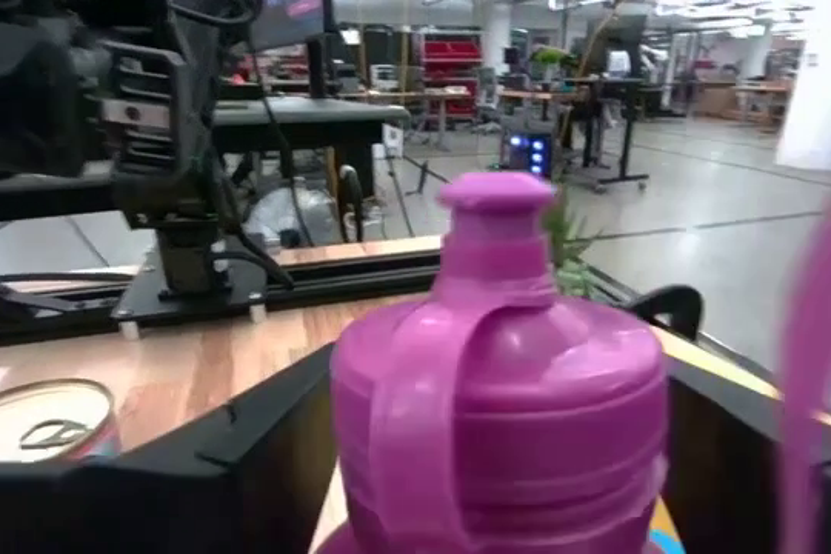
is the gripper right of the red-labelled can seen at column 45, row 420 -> yes
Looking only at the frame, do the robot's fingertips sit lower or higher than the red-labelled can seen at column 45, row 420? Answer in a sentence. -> The robot's fingertips are higher in the frame.
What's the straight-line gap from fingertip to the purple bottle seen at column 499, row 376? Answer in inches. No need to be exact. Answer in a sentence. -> The purple bottle seen at column 499, row 376 lies roughly 2 inches from the fingertips.
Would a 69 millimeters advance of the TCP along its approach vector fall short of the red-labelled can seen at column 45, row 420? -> yes
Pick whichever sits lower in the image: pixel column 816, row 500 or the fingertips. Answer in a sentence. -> Pixel column 816, row 500 is lower in the image.
